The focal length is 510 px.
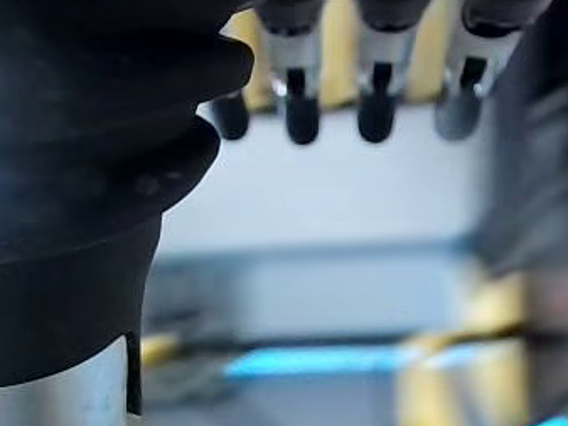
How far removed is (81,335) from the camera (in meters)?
0.075

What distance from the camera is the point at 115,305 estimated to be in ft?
0.258

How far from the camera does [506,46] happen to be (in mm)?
117

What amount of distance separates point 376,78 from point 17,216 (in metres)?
0.109

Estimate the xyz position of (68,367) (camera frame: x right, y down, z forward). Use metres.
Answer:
(-0.031, 0.022, 0.077)

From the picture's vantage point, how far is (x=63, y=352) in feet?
0.245

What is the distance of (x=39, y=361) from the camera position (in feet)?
0.240

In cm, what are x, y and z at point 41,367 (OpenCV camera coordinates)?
(-3.4, 2.1, 7.4)

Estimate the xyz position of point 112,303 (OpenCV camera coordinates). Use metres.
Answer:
(-0.025, 0.013, 0.078)

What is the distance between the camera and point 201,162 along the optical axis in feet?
0.245

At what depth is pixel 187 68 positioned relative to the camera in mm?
61

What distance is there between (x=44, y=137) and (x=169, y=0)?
21 millimetres

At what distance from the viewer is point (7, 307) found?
0.068 meters

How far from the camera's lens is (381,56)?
5.43 inches
